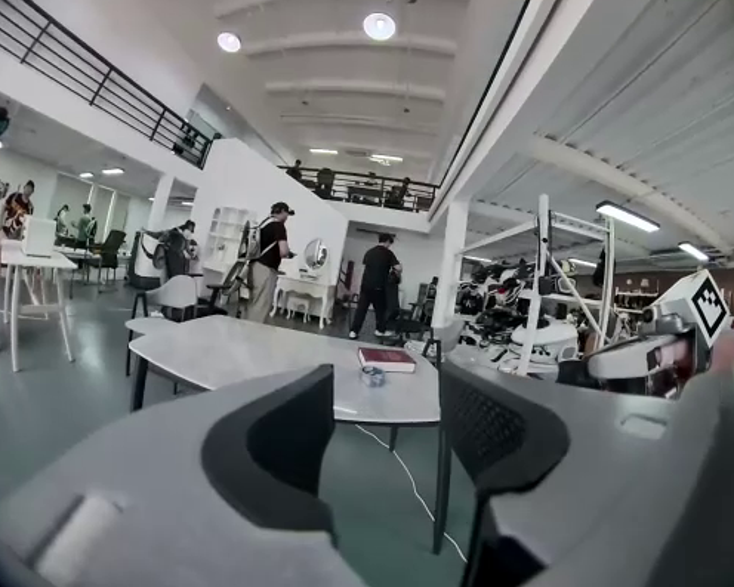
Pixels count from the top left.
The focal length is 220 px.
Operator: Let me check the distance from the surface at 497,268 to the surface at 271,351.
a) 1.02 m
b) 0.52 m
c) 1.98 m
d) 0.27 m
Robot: c
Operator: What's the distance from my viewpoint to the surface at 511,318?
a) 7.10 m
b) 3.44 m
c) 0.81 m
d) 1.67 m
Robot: d
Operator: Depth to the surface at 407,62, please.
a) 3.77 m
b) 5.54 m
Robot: a
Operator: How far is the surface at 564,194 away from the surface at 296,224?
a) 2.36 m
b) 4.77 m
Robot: b
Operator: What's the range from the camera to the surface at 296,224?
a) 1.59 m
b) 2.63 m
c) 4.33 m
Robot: c
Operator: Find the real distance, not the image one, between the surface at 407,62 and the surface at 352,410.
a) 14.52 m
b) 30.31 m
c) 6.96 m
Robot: c
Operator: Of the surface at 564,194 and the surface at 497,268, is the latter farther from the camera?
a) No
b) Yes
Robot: a
